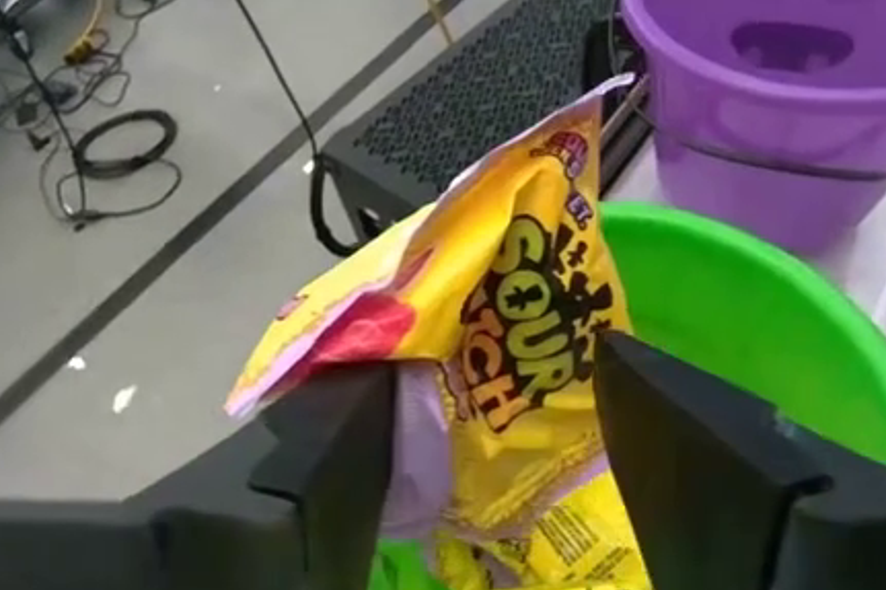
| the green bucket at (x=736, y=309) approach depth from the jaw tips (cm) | 10.8 |
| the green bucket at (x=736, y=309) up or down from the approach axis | down |
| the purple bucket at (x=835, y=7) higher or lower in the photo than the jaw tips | higher |
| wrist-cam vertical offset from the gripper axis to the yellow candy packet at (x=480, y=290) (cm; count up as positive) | 1.5 |
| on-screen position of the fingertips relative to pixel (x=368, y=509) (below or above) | above |
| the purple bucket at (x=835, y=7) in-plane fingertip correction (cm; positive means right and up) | 20.8, 6.1 |
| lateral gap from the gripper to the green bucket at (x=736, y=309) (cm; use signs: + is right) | 9.2 |
